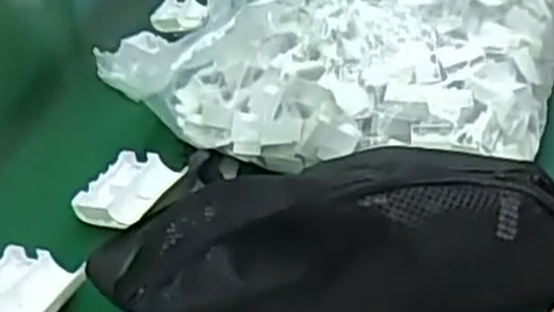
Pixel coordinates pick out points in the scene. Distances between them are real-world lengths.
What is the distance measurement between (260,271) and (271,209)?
1.49 inches

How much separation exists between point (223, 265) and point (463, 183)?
5.54 inches

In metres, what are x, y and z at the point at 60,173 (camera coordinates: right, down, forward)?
(-0.292, 0.024, 1.179)

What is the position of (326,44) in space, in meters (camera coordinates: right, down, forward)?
(0.039, -0.088, 0.696)

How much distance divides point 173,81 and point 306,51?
123 millimetres

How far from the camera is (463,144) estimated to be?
58.5 cm

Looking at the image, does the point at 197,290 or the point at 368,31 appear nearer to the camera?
the point at 197,290

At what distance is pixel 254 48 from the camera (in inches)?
28.77

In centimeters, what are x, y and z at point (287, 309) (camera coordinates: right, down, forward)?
(0.6, 8.8, 50.2)

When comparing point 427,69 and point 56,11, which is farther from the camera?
point 56,11

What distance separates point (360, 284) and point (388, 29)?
248 mm

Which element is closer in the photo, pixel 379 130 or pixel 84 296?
pixel 84 296

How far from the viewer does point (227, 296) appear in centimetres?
50.0

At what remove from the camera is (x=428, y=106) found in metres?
0.612

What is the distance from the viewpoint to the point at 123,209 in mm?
643

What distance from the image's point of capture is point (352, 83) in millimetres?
647

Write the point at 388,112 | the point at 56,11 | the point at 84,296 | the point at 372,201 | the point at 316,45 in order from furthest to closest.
the point at 56,11 → the point at 316,45 → the point at 388,112 → the point at 84,296 → the point at 372,201

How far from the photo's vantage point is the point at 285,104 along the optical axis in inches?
26.29

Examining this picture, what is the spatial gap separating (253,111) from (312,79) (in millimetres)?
53

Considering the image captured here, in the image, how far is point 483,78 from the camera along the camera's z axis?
0.620 meters

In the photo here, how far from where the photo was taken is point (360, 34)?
0.670m

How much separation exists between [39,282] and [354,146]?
23.6cm

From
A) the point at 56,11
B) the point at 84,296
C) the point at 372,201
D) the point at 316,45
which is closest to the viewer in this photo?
the point at 372,201
